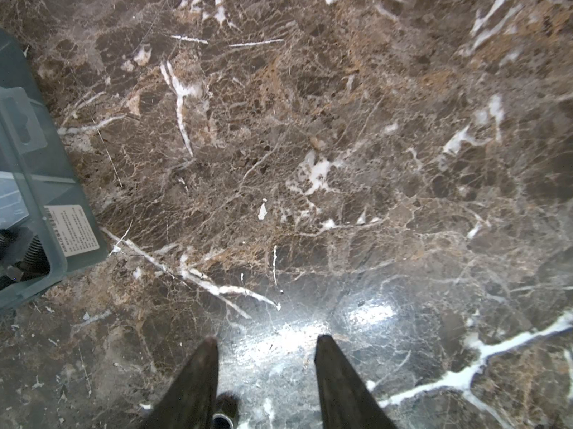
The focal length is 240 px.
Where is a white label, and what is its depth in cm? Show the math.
Pixel: (71, 225)
Edges: (61, 205), (82, 252)
Size in the image = √((82 - 61)² + (252 - 205)²) = 51 px
Physical size ≈ 3.5 cm
Depth = focal length × physical size / size in the image = 240 × 3.5 / 51 = 16.5 cm
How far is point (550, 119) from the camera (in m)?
0.150
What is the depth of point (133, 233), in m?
0.196
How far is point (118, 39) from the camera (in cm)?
19.1
